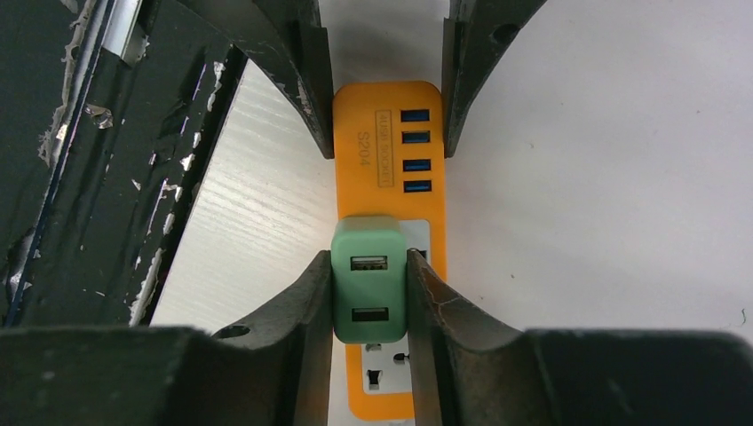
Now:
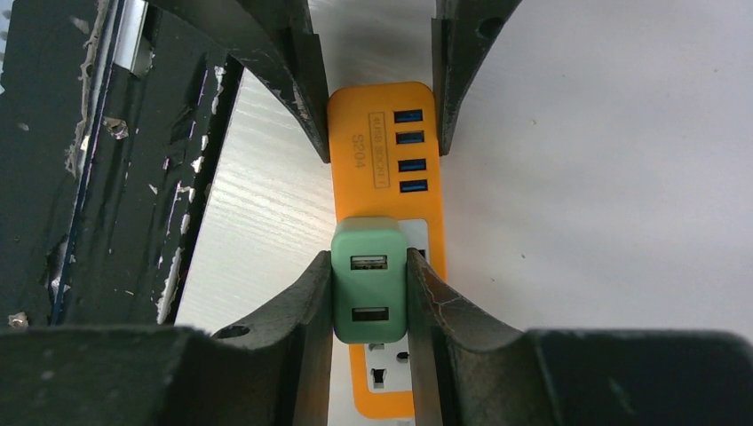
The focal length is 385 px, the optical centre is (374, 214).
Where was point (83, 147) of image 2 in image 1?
[61, 135]
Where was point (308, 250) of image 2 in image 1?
[299, 258]
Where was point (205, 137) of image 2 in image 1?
[198, 134]
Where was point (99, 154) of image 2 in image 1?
[78, 143]
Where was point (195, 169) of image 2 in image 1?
[184, 167]
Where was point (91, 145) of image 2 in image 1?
[70, 133]
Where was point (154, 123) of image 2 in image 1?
[142, 115]
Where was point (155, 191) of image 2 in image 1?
[138, 187]
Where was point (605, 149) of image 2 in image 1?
[595, 177]
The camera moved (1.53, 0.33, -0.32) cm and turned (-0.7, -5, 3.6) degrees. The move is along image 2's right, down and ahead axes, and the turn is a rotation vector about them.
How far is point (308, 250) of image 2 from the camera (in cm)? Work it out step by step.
Same point in image 1: (299, 258)
Lens distortion: small
Without the rotation = (299, 258) rotated by (0.7, 5, -3.6) degrees = (336, 256)
Parallax in x = 336 - 308 = 28 px
Pixels from centre = 336 - 374 = -38 px
Depth = (focal length * move right - pixels from centre * move ahead) / parallax = (385 * 1.53 - (-38) * (-0.32)) / 28 = (589.05 - 12.16) / 28 = 576.89 / 28 = 20.6 cm
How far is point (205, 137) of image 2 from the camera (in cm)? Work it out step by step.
Same point in image 1: (198, 134)
Lens distortion: small
Without the rotation = (198, 134) rotated by (0.7, 5, -3.6) degrees = (232, 142)
Parallax in x = 232 - 205 = 27 px
Pixels from centre = 232 - 374 = -142 px
Depth = (focal length * move right - pixels from centre * move ahead) / parallax = (385 * 1.53 - (-142) * (-0.32)) / 27 = (589.05 - 45.44) / 27 = 543.61 / 27 = 20.1 cm
